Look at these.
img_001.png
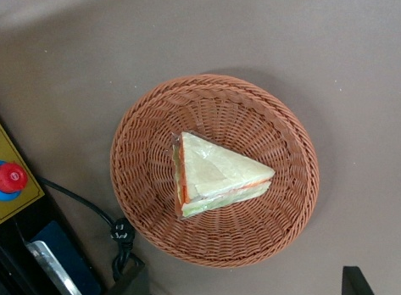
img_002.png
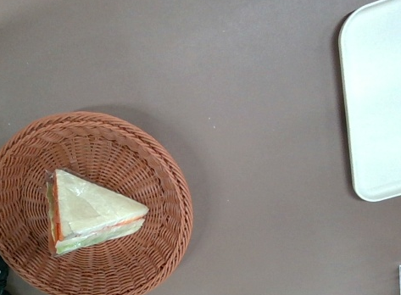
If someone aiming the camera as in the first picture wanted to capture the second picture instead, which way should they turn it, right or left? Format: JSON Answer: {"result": "right"}
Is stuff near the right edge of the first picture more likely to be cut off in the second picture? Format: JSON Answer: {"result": "no"}
